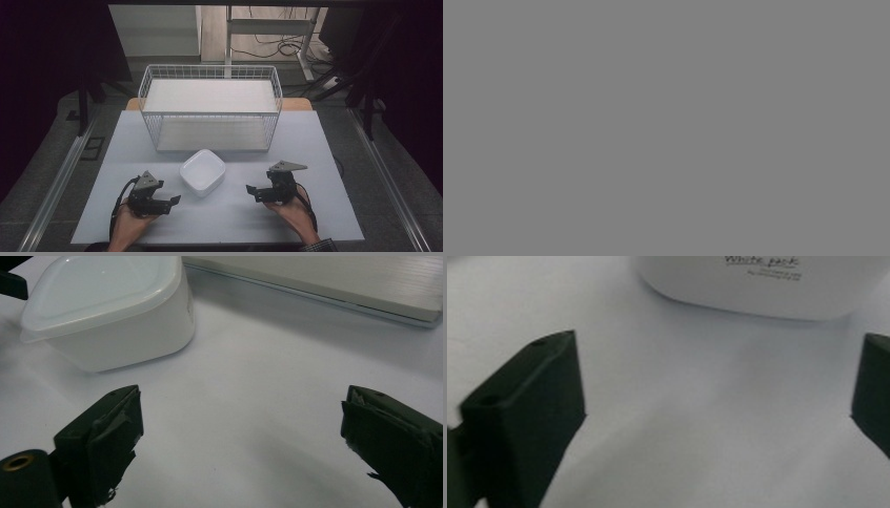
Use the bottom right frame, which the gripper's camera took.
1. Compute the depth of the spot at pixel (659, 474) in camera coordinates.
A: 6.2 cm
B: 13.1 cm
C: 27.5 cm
B
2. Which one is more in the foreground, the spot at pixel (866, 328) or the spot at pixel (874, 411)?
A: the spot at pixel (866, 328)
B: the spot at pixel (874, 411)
B
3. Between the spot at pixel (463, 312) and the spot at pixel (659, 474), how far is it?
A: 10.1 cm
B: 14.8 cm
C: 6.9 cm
A
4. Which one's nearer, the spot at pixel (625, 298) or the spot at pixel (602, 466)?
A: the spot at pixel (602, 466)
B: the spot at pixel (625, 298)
A
